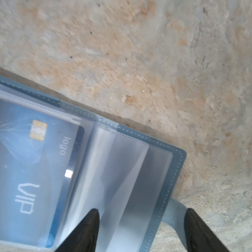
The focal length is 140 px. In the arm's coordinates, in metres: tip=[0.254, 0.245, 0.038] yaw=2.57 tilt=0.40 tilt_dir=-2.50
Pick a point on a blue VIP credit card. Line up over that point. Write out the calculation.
Blue VIP credit card: pixel (25, 166)
Spot straight below the gripper: (134, 200)
Gap right in the picture: about -0.072 m
Gap up in the picture: about 0.033 m
Picture right, in the arm's axes = (cos(yaw), sin(yaw)) = (cos(2.57), sin(2.57)) = (-0.841, 0.541)
Picture up, in the arm's axes = (-sin(yaw), cos(yaw)) = (-0.541, -0.841)
Move = gap right * picture right + gap up * picture up = -0.072 * (-0.841, 0.541) + 0.033 * (-0.541, -0.841) = (0.043, -0.067) m
Goal = tip + move = (0.254, 0.245) + (0.043, -0.067) = (0.297, 0.178) m
Length of the move = sqrt(0.043^2 + (-0.067)^2) = 0.080 m
Already lined up (within 0.02 m)? 0.080 >= 0.02, so no
